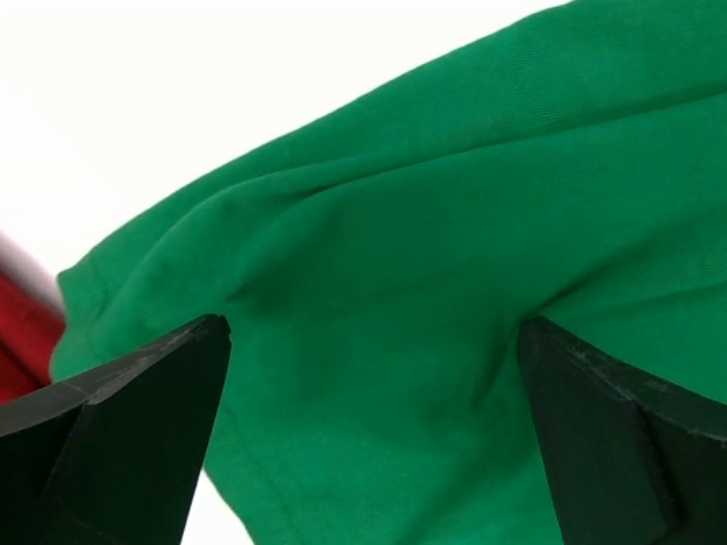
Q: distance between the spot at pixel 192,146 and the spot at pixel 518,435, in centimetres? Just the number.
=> 13.2
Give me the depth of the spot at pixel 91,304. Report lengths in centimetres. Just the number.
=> 17.1
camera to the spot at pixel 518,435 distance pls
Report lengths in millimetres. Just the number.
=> 151
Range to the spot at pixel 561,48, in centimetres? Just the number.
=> 12.7
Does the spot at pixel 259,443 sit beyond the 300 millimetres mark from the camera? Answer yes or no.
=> No.
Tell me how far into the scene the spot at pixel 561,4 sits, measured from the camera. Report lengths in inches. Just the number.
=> 5.0
